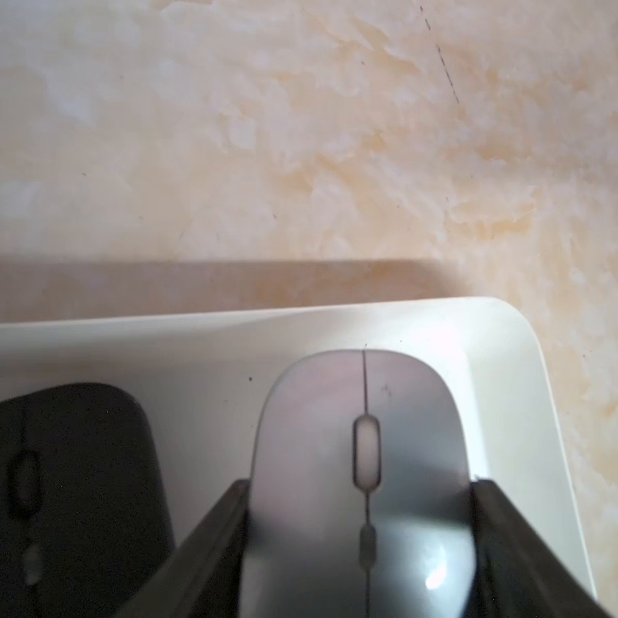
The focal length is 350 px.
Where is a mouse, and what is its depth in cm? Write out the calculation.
Location: (360, 542)
Edge pixels: (250, 483), (469, 483)
Size in the image = 469 − 250 = 219 px
Real size ≈ 5.3 cm
Distance = focal length × real size / size in the image = 350 × 5.3 / 219 = 8.5 cm
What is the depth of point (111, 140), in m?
0.142
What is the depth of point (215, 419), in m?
0.132
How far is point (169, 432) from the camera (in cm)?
12.5
